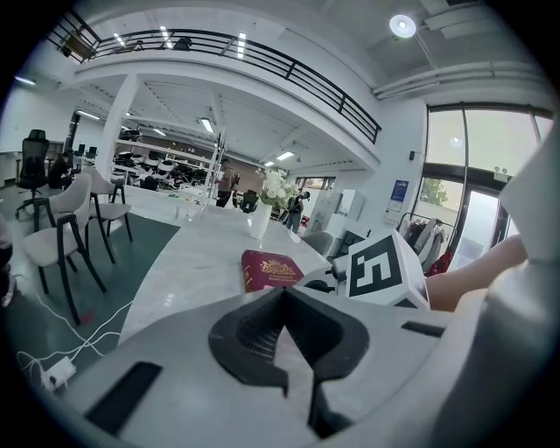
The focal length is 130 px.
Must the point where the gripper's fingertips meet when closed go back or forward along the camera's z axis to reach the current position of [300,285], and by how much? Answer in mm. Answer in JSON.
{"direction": "forward", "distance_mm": 90}

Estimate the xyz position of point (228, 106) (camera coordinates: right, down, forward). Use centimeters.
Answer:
(-121.1, -272.1, 240.0)

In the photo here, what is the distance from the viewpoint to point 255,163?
16.555ft

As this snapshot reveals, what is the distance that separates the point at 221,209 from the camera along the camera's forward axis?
37.80 inches

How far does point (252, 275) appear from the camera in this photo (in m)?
0.29

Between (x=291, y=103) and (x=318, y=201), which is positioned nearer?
(x=291, y=103)

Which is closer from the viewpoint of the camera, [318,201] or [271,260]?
[271,260]

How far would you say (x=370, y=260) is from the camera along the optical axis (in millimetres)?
111

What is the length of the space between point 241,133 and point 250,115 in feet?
4.02

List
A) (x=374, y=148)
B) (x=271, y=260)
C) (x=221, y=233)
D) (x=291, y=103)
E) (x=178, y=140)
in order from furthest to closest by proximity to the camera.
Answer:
(x=178, y=140) > (x=374, y=148) > (x=291, y=103) > (x=221, y=233) > (x=271, y=260)

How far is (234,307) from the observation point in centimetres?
7.0

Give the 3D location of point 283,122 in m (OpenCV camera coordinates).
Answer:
(0.081, -2.323, 2.675)

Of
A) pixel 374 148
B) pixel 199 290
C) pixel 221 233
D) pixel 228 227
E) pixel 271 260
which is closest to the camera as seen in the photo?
pixel 199 290

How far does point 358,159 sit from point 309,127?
136.6 centimetres

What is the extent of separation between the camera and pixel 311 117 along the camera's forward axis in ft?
6.40

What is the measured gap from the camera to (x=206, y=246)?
40.7cm

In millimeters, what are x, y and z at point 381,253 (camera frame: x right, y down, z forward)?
(94, 29, 103)

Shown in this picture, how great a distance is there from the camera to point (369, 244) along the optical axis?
0.406 feet

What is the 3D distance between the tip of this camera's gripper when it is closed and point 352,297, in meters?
0.06

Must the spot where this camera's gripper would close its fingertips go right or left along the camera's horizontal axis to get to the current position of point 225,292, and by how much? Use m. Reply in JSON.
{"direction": "left", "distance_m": 0.130}

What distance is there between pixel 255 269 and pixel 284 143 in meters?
3.98

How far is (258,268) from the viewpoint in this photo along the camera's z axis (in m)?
0.32

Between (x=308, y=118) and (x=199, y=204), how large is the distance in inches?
94.91

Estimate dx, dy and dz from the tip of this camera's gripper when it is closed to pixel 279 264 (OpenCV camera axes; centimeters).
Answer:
(-1.1, 7.2, 26.6)

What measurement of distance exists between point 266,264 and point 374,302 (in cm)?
29.9

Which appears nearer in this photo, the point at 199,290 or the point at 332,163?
the point at 199,290

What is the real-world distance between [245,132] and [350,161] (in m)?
3.31
